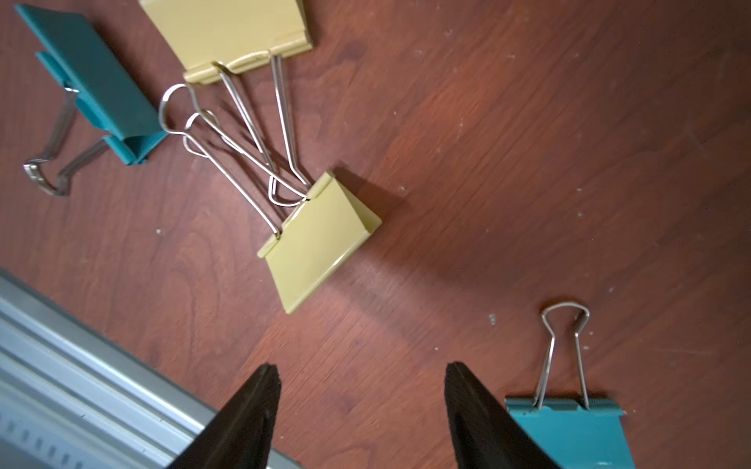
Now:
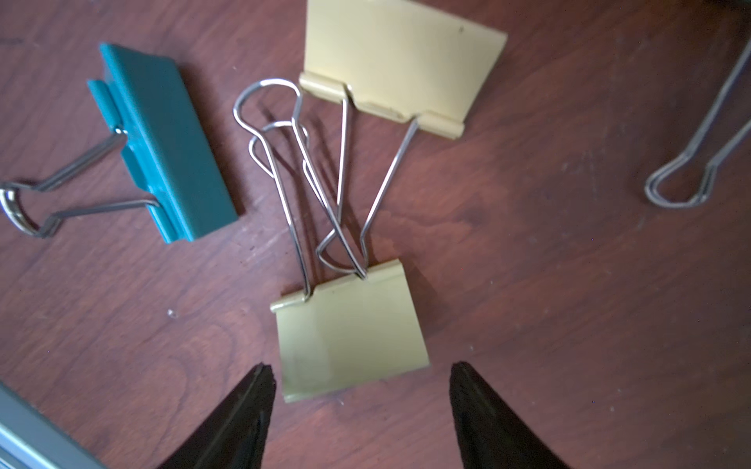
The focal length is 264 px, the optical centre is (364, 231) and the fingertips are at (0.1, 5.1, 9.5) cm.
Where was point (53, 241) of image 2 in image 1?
[70, 198]
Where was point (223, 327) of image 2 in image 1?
[197, 232]
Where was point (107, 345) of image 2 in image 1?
[130, 272]
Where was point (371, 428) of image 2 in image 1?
[343, 296]
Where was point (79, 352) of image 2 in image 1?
[115, 283]
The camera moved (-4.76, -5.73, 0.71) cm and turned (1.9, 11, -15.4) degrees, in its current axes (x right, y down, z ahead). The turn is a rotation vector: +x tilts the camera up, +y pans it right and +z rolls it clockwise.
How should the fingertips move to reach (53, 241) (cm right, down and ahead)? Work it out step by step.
Match in image 1: (70, 198)
Lens distortion: small
Without the rotation = (70, 198) rotated by (-1.9, -11, 15.4) degrees = (-45, 93)
Disparity in y = 93 - 241 = -148 px
Pixels from centre = 93 - 231 = -138 px
Depth = (focal length * move down - pixels from centre * move ahead) / disparity = (264 * (-5.73) - (-138) * 0.71) / (-148) = (-1512.72 - (-97.98)) / (-148) = -1414.74 / (-148) = 9.6 cm
Right of the camera = (x - centre x) * depth / focal length = (53 - 364) * 9.6 / 264 = -11.3 cm
Down from the camera = (y - centre y) * depth / focal length = (241 - 231) * 9.6 / 264 = 0.4 cm
From the fingertips = (right, down, depth) - fingertips = (-11.3, 0.4, 9.6) - (0.1, 5.1, 9.5) = (-11.4, -4.7, 0.1) cm
Would closing now pinch that exact spot? no
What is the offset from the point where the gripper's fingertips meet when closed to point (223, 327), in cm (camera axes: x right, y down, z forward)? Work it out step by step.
Match in image 1: (197, 232)
Lens distortion: small
Without the rotation = (197, 232) rotated by (-1.9, -11, 15.4) degrees = (122, 183)
Disparity in y = 183 - 327 = -144 px
Pixels from centre = 183 - 231 = -48 px
Depth = (focal length * move down - pixels from centre * move ahead) / disparity = (264 * (-5.73) - (-48) * 0.71) / (-144) = (-1512.72 - (-34.08)) / (-144) = -1478.64 / (-144) = 10.3 cm
Right of the camera ≈ -5.5 cm
Down from the camera ≈ 3.5 cm
From the fingertips = (right, down, depth) - fingertips = (-5.5, 3.5, 10.3) - (0.1, 5.1, 9.5) = (-5.6, -1.6, 0.8) cm
Would closing now pinch that exact spot? no
